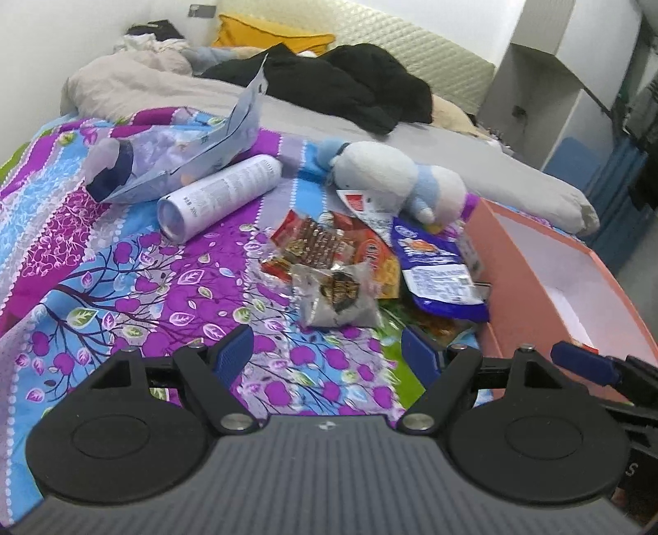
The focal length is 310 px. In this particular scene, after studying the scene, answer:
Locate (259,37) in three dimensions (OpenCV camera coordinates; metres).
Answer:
(-0.373, -1.179, 1.298)

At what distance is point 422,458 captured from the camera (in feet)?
0.157

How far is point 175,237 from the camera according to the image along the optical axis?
12.77 inches

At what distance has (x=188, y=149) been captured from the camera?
0.372 metres

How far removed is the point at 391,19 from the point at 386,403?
1964mm

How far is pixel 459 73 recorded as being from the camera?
1.610m

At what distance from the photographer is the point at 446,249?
0.431m

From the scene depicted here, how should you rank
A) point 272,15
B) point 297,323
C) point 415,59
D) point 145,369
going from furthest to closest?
point 415,59
point 272,15
point 297,323
point 145,369

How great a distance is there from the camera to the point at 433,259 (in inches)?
14.54

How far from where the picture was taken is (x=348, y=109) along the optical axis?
69.3 centimetres

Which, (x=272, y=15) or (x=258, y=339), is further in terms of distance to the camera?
(x=272, y=15)

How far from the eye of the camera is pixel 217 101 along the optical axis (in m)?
0.548

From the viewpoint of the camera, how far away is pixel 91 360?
0.602 feet

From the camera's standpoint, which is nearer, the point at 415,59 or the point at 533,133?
the point at 415,59

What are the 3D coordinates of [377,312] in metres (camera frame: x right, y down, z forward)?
(0.051, 0.056, 0.320)

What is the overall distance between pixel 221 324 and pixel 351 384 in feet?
0.411

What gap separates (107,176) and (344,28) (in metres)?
1.734

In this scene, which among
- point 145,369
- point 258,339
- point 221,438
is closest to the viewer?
point 221,438

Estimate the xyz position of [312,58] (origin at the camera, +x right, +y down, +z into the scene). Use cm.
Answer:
(-4.3, -52.1, 67.8)

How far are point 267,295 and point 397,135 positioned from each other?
24.78 inches

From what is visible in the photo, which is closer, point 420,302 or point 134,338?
point 134,338

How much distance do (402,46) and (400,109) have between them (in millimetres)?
1086

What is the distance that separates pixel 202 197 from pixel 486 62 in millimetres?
2134
